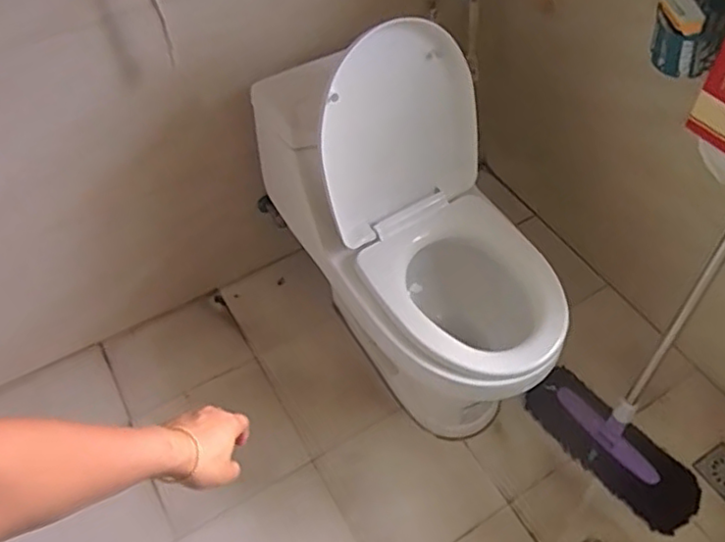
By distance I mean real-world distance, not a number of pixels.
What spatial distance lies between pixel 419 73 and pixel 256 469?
0.931 m

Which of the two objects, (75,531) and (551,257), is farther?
(551,257)

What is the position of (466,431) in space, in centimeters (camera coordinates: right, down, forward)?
(23.8, 36.2, 148.0)

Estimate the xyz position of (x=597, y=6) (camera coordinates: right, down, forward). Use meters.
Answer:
(0.599, -0.674, 1.559)

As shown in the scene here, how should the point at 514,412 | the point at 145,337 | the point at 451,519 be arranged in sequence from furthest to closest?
the point at 145,337 > the point at 514,412 > the point at 451,519

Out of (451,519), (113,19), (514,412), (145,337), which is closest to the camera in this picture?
(113,19)

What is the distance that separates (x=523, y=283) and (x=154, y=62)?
85.7 centimetres

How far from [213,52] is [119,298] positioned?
2.280ft

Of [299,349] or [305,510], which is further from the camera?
[299,349]

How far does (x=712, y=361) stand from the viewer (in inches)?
61.96

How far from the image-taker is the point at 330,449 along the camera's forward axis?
1501 mm

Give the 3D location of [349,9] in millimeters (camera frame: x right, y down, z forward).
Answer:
(-27, -563, 1357)

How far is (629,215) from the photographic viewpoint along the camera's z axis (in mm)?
1730

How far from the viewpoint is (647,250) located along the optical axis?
1.708 meters

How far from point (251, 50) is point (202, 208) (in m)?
0.424

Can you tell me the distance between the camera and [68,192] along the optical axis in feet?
4.662

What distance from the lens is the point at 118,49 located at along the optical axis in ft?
3.914

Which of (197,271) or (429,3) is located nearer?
(429,3)

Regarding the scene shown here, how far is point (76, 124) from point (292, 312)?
0.707 meters

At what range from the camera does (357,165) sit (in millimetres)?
1208

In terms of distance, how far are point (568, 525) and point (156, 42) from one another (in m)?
1.268

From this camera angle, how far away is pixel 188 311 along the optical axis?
176.5cm

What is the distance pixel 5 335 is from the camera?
5.257ft
